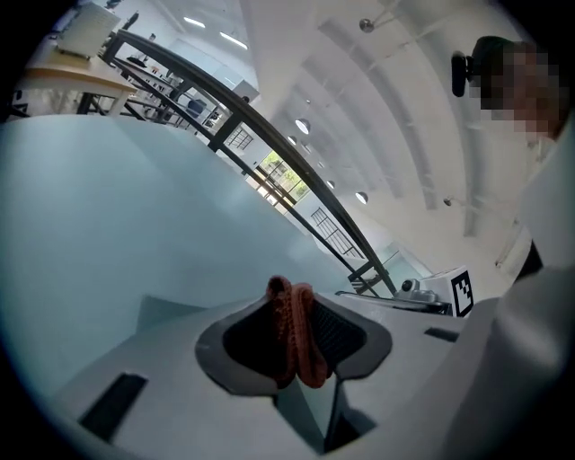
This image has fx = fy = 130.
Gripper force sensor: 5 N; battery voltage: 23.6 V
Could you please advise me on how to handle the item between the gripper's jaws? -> Grip it gently and avoid snagging it.
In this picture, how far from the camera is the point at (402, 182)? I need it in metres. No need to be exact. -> approximately 3.6 m
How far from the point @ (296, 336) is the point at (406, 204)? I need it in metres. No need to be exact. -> approximately 6.0 m
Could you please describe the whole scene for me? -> A gripper is holding something reddish-brown and textured near a smooth, pale blue surface. Behind it is a bright indoor space with a white ceiling, hanging lamps, a dark railing-like frame and windows. A person with a blurred face is partly visible at the upper right.
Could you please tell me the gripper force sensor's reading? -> The gripper force sensor reads 5 N.
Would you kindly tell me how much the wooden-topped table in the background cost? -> I'm sorry, but the photo can't show what the table cost.
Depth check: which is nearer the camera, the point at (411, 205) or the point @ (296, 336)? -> the point @ (296, 336)
